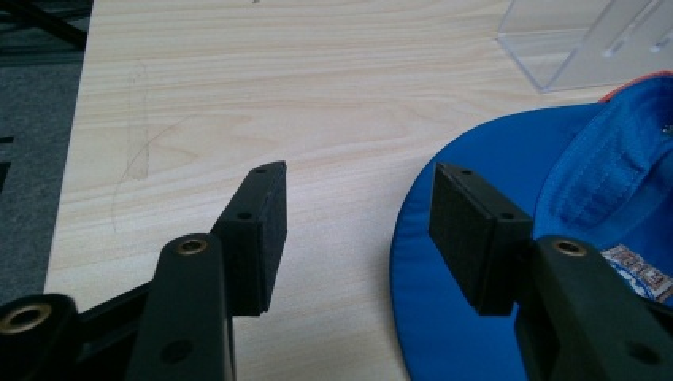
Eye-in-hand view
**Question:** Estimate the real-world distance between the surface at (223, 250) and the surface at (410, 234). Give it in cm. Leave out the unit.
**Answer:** 8.5

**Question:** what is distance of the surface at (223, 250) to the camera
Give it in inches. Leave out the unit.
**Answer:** 2.9

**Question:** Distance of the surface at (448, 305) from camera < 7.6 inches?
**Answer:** yes

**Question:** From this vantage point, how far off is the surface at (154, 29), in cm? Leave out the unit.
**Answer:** 22.8

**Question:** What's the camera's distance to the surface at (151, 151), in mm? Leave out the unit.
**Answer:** 174

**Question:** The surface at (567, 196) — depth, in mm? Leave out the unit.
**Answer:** 156

